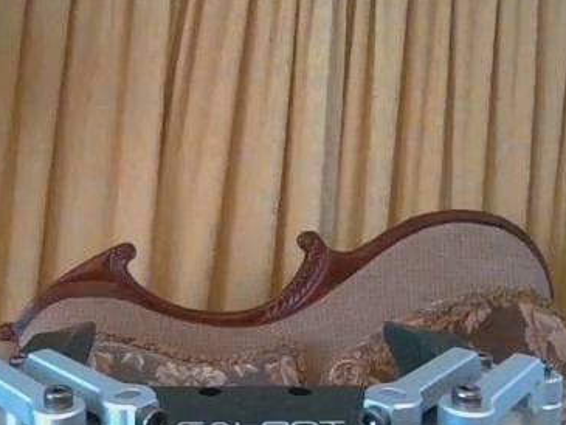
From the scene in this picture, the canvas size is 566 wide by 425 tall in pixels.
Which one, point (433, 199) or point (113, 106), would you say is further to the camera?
point (433, 199)

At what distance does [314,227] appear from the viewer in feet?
7.761

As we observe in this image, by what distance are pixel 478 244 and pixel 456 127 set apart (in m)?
0.784

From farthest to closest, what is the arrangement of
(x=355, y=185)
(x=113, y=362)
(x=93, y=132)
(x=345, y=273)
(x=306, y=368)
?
(x=355, y=185)
(x=93, y=132)
(x=345, y=273)
(x=306, y=368)
(x=113, y=362)

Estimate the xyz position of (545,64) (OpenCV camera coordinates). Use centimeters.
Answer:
(108.6, -62.2, 266.9)

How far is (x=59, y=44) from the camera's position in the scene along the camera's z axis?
7.188ft

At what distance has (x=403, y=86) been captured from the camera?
2.531 meters

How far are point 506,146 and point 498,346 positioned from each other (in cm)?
117.3

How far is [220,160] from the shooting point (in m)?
2.339

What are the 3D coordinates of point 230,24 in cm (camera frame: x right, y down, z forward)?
(-20.6, -73.1, 234.0)

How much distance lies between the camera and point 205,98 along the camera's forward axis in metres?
2.336

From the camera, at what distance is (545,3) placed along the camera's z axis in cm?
266.5

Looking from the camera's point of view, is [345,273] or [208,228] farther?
[208,228]

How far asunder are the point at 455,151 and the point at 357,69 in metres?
0.531

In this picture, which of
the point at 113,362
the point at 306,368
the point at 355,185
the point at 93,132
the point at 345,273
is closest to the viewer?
the point at 113,362

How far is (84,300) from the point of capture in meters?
1.696

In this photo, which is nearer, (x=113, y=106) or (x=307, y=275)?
(x=307, y=275)

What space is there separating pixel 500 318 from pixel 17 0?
193.7cm

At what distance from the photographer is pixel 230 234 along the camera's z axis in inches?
93.51

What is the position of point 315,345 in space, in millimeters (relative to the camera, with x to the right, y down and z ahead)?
(89, 381, 1796)

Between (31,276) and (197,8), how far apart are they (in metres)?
1.199

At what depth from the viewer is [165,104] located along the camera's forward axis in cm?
227.3

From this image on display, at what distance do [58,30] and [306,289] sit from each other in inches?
52.05
